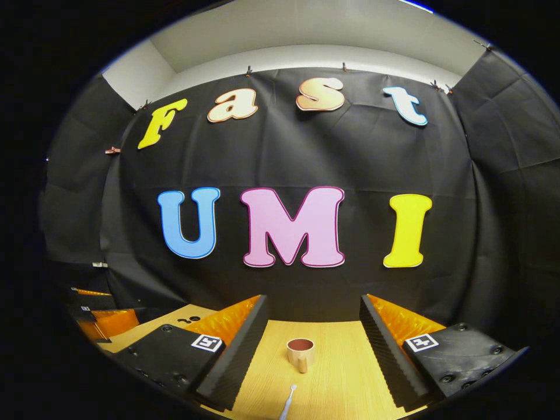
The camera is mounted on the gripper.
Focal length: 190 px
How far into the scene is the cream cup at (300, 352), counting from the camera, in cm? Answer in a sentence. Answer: Seen from the camera, the cream cup at (300, 352) lies at a depth of 34.8 cm.
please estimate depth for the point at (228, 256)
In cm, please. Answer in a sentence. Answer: The depth of the point at (228, 256) is 67.0 cm.
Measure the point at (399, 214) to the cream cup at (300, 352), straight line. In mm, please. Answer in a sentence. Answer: The point at (399, 214) and the cream cup at (300, 352) sit about 602 mm from each other.
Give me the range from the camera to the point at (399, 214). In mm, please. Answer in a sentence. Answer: The estimated depth of the point at (399, 214) from the camera is 568 mm.
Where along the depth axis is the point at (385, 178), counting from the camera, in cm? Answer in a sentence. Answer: The point at (385, 178) has a depth from the camera of 59.3 cm.
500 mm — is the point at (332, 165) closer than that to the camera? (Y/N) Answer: N.
